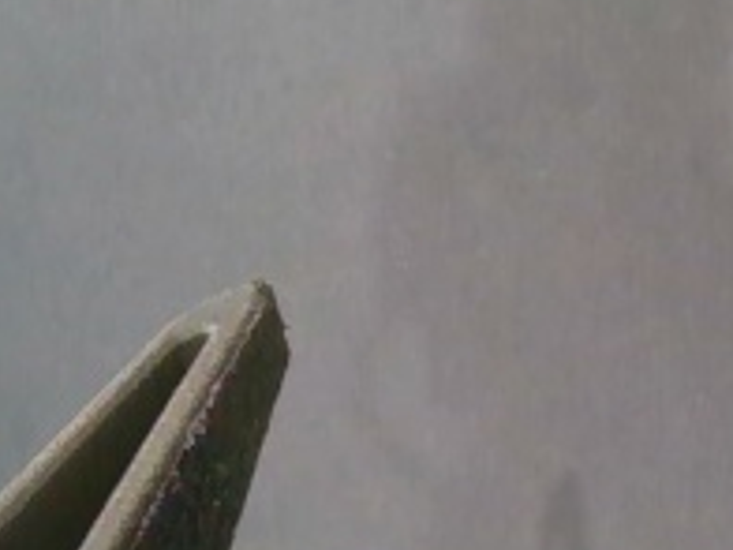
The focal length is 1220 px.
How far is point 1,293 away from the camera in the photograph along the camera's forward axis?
34.6cm

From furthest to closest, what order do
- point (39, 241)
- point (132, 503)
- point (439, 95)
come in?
point (39, 241) → point (439, 95) → point (132, 503)

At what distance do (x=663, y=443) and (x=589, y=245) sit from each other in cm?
5.2

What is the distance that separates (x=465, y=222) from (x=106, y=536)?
0.221 metres

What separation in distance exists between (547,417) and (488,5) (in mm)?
106

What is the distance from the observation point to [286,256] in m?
0.322

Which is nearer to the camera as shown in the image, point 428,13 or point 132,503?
point 132,503

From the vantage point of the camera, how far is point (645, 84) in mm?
298

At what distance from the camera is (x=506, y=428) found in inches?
11.65

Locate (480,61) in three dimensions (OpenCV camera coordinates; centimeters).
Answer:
(3.0, -5.4, 31.4)

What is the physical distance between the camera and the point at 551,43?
0.308m

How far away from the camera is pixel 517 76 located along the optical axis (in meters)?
0.309

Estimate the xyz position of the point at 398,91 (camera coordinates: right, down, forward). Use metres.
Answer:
(0.010, -0.046, 0.320)

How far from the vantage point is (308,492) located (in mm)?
310

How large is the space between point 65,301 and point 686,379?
16.2 centimetres

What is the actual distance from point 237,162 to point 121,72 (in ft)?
0.135

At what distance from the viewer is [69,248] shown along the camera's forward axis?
1.122 feet

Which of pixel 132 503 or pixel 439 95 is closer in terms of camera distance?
pixel 132 503

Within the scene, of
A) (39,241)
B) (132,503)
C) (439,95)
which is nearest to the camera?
(132,503)

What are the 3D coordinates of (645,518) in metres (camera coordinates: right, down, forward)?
(0.066, 0.058, 0.281)

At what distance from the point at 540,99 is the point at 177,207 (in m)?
0.098

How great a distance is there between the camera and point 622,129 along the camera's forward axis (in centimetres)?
29.8

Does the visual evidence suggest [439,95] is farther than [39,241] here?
No
